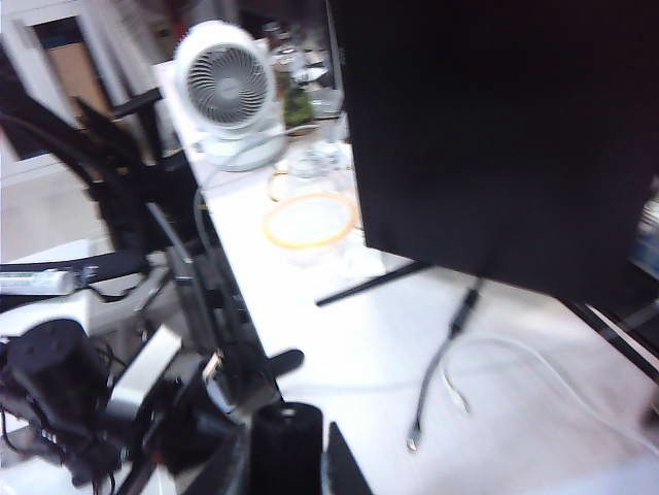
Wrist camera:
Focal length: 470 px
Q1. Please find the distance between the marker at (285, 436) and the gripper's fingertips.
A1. 0.7 cm.

